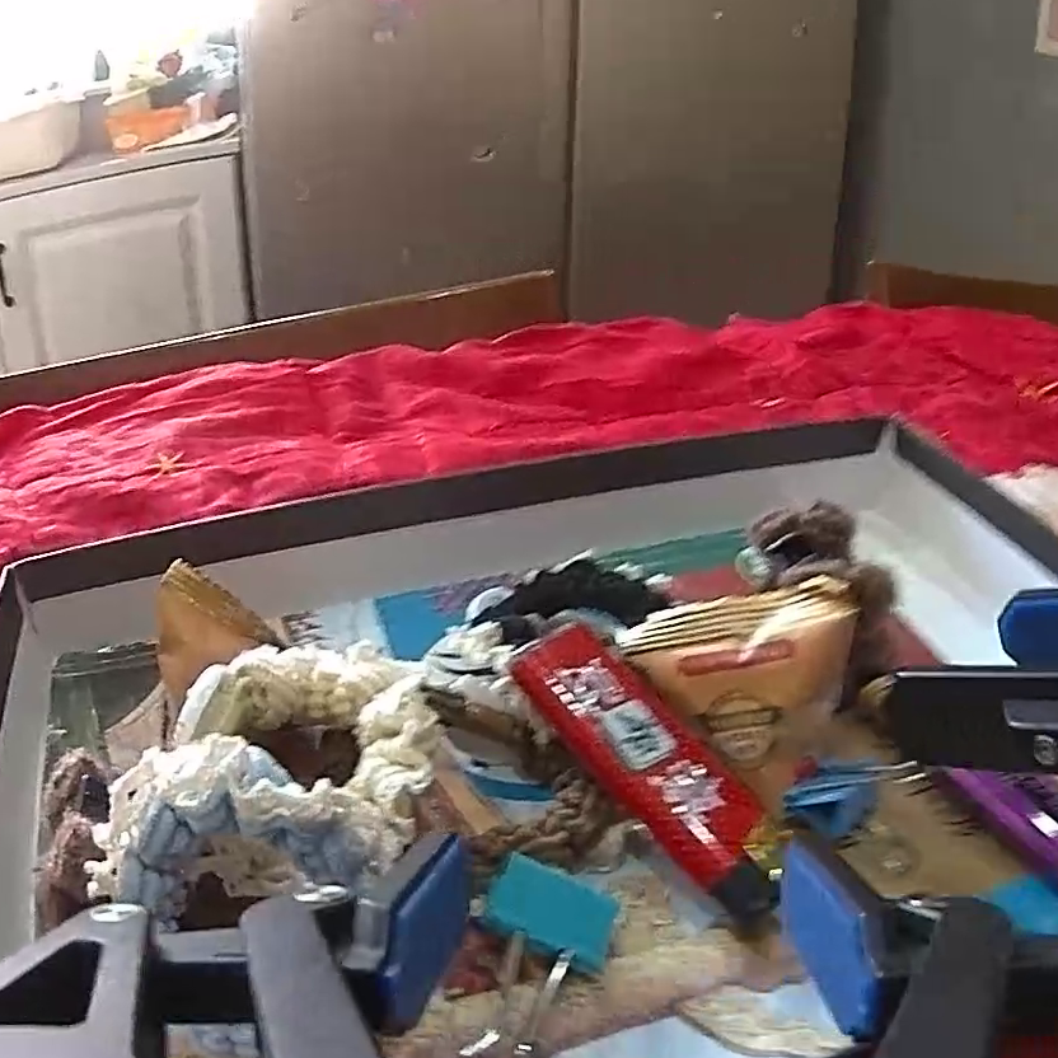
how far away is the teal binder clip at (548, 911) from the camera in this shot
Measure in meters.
approx. 0.186 m
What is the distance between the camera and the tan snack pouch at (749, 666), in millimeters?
approx. 221 mm
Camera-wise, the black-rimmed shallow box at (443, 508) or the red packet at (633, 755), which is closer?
the red packet
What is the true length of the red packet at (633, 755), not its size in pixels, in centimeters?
approx. 7.5 cm
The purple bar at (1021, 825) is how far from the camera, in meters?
approx. 0.217 m
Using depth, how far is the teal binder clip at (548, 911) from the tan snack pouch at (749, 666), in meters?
approx. 0.074 m
